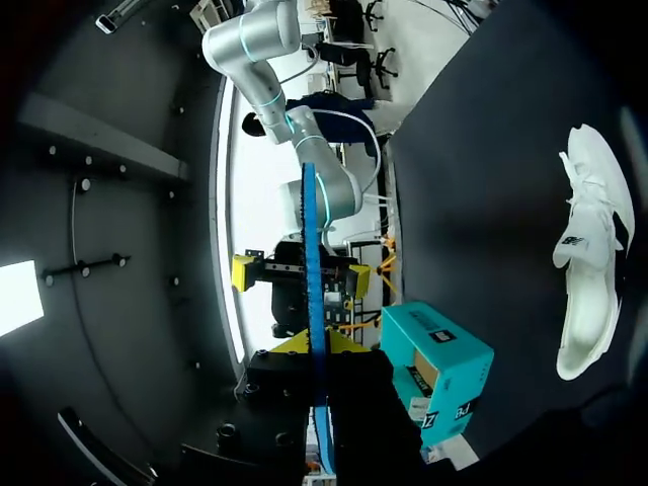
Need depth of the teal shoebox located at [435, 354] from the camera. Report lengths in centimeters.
~36 centimeters
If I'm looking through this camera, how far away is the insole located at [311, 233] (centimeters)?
~10 centimeters
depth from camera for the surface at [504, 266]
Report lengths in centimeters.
~30 centimeters
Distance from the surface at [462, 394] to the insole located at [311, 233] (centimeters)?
~48 centimeters
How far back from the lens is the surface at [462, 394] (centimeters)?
~30 centimeters
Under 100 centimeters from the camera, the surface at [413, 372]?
yes
